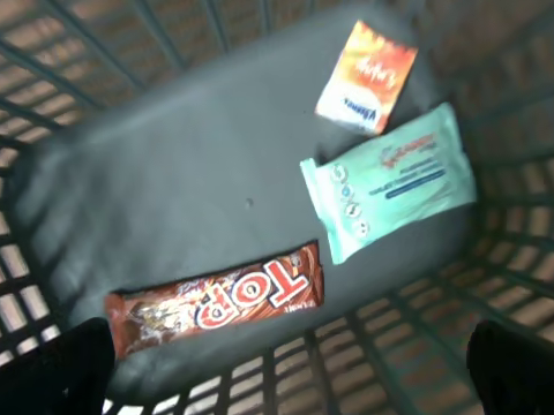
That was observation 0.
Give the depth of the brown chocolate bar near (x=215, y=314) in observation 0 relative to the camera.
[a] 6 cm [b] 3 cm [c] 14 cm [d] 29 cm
d
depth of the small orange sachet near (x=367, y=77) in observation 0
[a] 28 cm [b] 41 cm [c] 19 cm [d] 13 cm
a
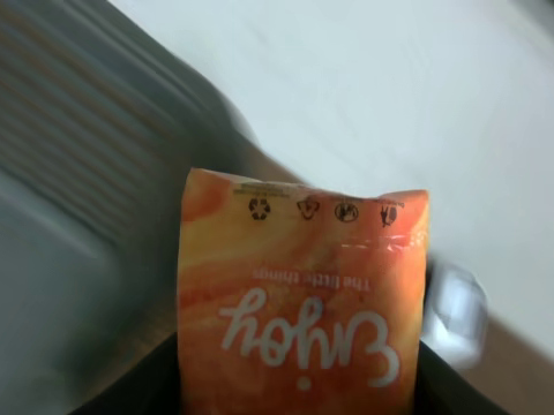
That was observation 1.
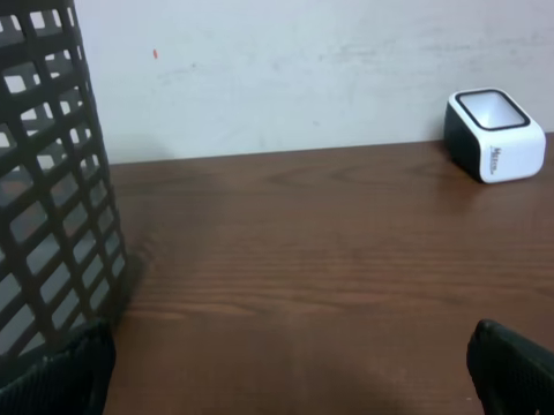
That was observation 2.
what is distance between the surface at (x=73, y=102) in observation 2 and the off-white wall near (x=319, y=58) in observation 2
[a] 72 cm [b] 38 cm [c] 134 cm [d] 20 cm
b
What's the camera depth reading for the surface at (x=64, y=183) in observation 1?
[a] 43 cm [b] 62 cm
a
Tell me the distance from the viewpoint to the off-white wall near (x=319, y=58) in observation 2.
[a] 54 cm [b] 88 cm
a
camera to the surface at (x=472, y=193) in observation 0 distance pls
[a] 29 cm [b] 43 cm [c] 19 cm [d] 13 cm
a
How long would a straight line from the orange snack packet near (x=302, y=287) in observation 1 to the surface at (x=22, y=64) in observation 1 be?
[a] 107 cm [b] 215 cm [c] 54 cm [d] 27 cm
c
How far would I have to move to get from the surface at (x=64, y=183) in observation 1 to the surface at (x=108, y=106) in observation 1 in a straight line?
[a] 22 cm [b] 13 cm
b
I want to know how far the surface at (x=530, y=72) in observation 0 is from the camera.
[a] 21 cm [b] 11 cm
a
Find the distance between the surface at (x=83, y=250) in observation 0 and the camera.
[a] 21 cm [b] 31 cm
b
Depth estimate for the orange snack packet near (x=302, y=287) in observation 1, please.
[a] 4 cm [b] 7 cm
b
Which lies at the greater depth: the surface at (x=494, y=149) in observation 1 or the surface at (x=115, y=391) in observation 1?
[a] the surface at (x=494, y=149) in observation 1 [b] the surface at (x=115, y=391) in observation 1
a
